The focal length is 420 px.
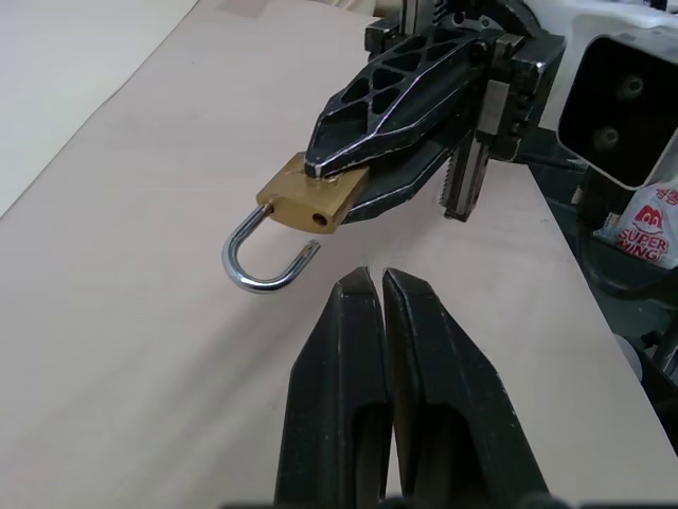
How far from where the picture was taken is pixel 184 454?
0.18 m

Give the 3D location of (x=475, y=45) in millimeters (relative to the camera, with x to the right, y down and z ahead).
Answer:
(42, -65, 128)

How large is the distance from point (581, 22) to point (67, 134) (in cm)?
33.2

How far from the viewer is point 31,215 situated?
0.26 metres

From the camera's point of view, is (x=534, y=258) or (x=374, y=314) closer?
(x=374, y=314)

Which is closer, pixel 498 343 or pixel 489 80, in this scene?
pixel 489 80

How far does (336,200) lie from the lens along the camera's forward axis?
0.10m

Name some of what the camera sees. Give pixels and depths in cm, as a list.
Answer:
- brass padlock (315, 197): 10.2 cm

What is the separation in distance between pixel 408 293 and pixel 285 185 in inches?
1.73

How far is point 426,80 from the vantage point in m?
0.12

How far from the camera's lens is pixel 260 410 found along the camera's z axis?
195 millimetres

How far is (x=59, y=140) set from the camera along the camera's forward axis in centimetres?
30.3

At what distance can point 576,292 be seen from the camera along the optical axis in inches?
11.11

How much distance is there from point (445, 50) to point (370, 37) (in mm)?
34

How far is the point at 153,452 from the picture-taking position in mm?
174

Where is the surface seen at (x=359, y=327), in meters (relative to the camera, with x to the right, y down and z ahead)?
(0.003, 0.012, 0.071)

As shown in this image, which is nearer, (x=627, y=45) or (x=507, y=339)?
(x=627, y=45)

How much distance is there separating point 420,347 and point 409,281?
0.02 metres
